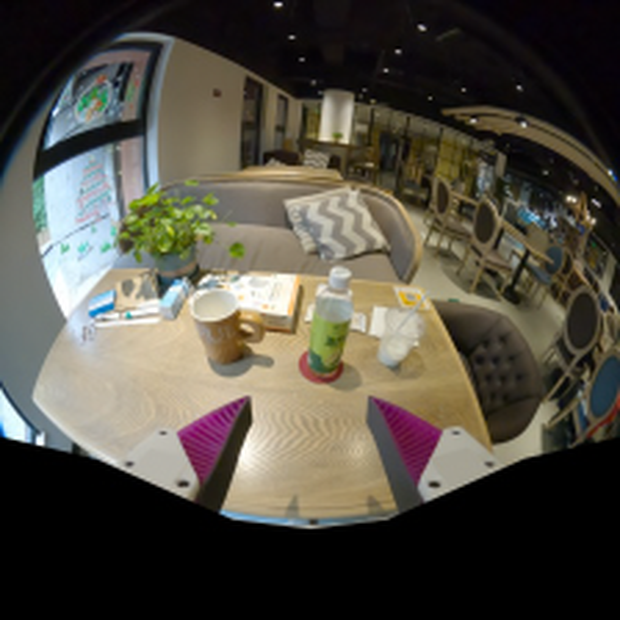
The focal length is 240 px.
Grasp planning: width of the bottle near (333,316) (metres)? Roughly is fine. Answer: about 0.06 metres
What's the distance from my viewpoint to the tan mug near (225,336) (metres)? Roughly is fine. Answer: about 0.40 metres
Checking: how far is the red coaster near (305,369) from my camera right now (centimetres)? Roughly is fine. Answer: about 47 centimetres
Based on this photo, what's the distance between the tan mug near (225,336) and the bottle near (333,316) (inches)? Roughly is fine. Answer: about 8 inches
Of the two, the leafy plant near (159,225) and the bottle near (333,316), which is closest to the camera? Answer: the bottle
